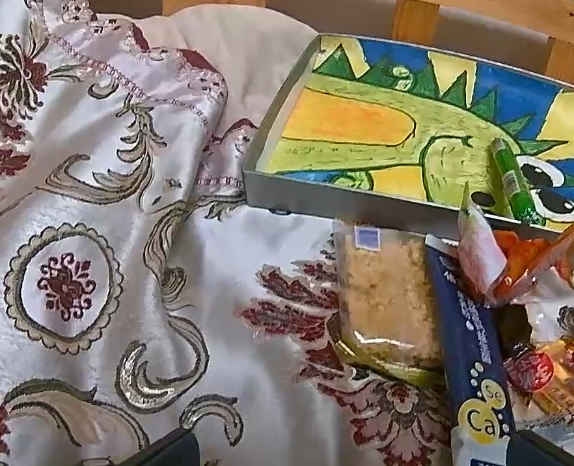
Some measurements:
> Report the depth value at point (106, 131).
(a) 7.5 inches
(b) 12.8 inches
b
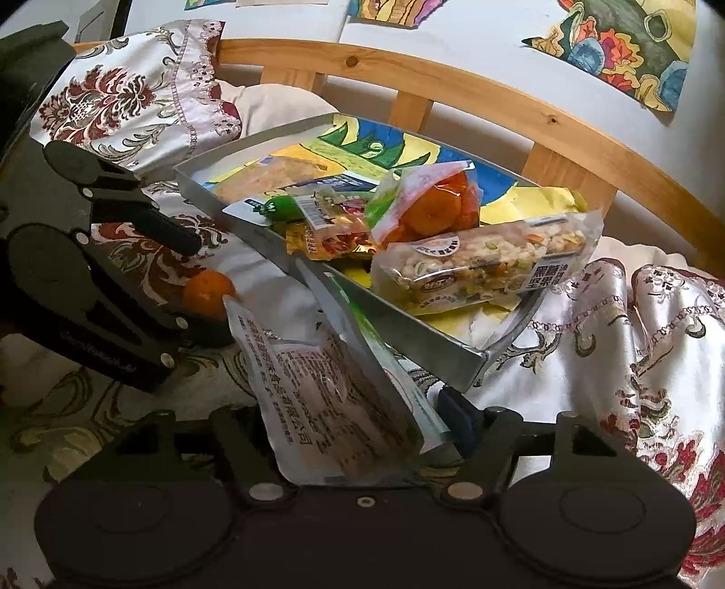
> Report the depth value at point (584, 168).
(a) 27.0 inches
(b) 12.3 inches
b
